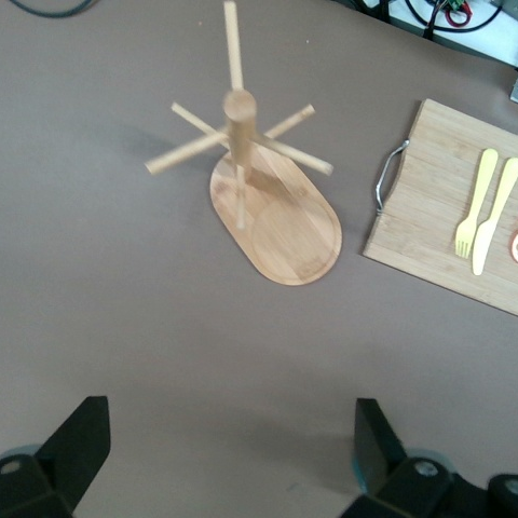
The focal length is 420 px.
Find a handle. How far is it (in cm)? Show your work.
Pixel: (488, 161)
Edges: (473, 215), (492, 148)
Size in the image = sqrt((492 - 473)^2 + (215 - 148)^2) = 70 px
Real size ≈ 9.8 cm
Depth = focal length * real size / size in the image = 420 * 9.8 / 70 = 58.8 cm
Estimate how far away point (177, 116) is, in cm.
59.7
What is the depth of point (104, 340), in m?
0.604
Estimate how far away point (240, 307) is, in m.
0.608
